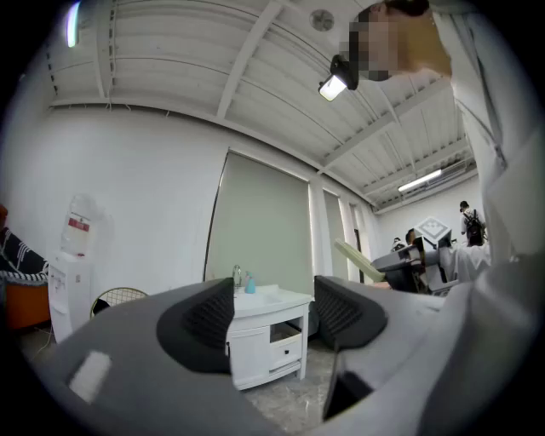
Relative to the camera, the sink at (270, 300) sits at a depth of 0.9 m.
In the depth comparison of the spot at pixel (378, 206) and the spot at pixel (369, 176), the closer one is the spot at pixel (369, 176).
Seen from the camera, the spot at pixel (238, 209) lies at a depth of 1.5 m.
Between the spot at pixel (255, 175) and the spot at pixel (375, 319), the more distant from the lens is the spot at pixel (255, 175).
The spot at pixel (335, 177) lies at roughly 2.5 m from the camera.
